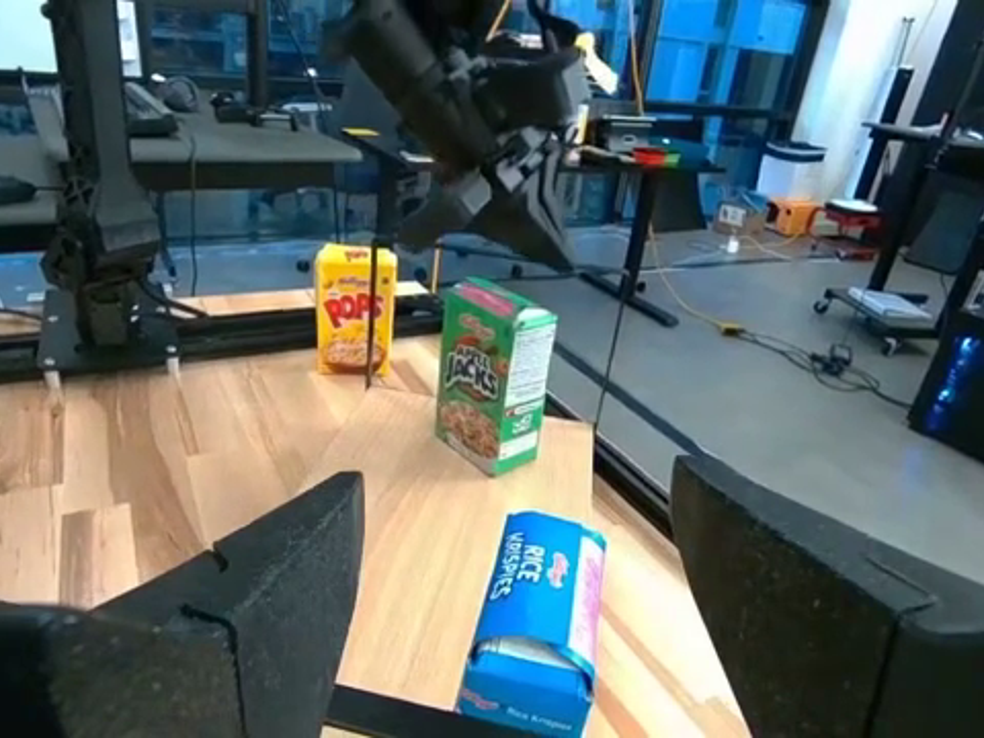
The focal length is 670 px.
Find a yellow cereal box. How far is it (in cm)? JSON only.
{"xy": [345, 310], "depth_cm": 67.5}
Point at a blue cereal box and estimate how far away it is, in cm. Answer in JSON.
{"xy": [531, 673], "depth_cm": 18.4}
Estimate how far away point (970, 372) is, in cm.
243.7
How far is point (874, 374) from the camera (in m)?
3.071
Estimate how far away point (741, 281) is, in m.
4.191
